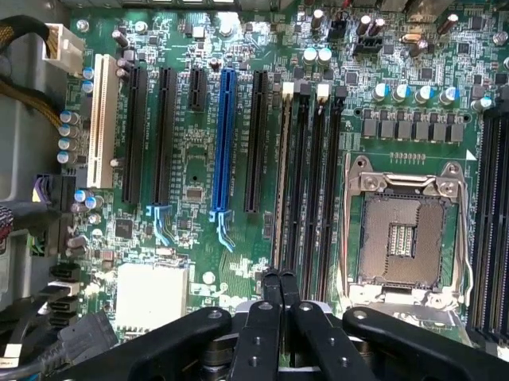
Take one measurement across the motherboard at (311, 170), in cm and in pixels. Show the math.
Real span ≈ 27.6 cm
Opposite edges: (63, 168), (479, 172)
Span in the image = √((479 - 63)² + (172 - 168)²) = 416 px
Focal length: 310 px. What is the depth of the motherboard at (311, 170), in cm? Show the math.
Distance from the camera = focal length · real span / span in the image = 310 · 27.6 / 416 = 20.6 cm
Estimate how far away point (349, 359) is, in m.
0.077
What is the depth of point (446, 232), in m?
0.196
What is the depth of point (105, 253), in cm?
21.5
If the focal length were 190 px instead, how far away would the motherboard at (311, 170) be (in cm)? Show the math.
Distance from the camera = focal length · real span / span in the image = 190 · 27.6 / 416 = 12.6 cm
